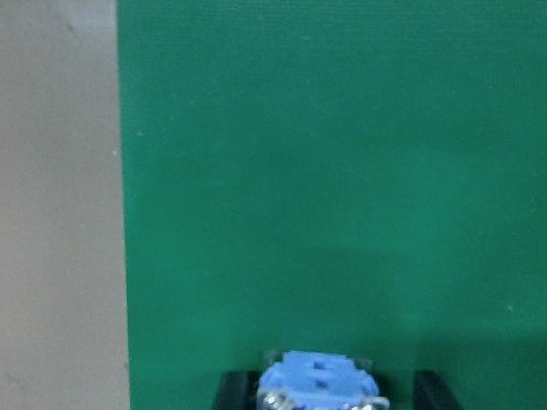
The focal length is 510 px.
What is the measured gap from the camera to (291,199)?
139 mm

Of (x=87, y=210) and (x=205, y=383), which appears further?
(x=87, y=210)

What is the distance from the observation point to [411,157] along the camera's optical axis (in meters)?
0.135

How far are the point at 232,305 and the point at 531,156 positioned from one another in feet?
0.296

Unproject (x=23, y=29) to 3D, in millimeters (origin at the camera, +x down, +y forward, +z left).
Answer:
(-71, 214, 101)

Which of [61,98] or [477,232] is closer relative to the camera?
[477,232]

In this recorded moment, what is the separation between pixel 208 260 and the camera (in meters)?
0.144

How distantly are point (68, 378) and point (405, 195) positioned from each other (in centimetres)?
18.1

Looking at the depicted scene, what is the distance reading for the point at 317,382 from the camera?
13.4 cm

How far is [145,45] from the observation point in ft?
0.448

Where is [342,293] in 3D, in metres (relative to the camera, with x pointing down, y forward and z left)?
(0.025, 0.142, -0.019)

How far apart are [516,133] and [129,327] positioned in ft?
0.389

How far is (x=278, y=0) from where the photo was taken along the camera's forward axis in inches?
5.20

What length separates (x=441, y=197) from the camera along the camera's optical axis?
13.6 cm

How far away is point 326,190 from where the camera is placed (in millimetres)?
138

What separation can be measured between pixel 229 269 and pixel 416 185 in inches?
2.21

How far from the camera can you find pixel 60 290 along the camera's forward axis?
22.9 centimetres

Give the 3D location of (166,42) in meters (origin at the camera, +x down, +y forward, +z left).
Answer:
(-0.042, 0.136, 0.028)

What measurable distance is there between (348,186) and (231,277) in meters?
0.041

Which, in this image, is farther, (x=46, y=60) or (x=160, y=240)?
(x=46, y=60)

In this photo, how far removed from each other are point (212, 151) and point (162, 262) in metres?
0.034
